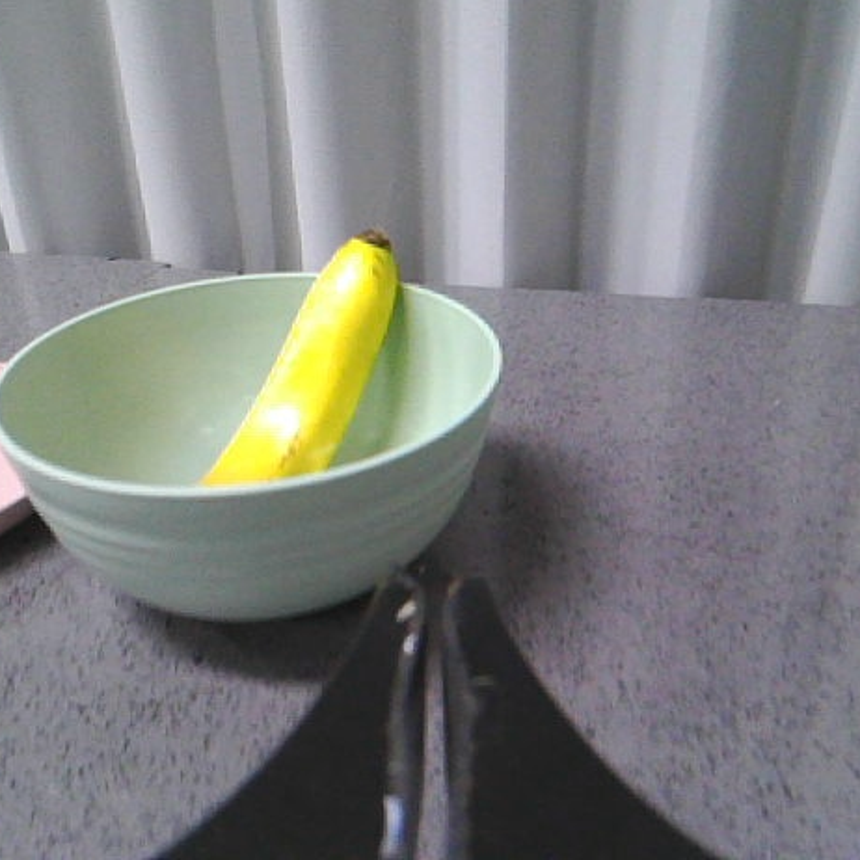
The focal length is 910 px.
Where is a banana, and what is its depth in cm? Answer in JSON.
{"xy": [293, 430], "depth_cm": 38.1}
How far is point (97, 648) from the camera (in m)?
0.349
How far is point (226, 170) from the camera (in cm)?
74.0
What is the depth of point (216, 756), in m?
0.301
